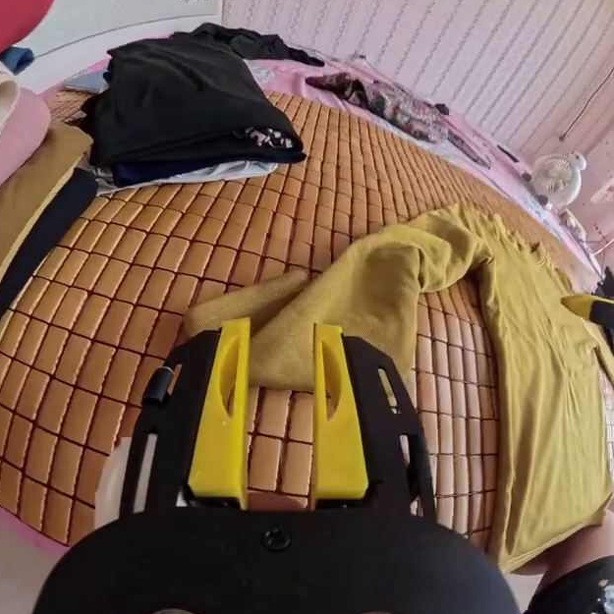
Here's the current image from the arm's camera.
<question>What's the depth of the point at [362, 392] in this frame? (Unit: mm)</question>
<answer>Roughly 86 mm from the viewpoint.</answer>
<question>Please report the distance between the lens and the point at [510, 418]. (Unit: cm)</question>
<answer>Estimated at 22.5 cm.</answer>
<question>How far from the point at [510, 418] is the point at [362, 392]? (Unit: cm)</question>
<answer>That's roughly 25.1 cm.</answer>
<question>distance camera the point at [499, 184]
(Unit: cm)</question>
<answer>Roughly 66.9 cm.</answer>
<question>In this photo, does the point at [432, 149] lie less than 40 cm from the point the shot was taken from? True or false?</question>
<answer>false</answer>
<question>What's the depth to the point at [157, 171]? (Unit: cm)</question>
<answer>Close to 22.0 cm.</answer>
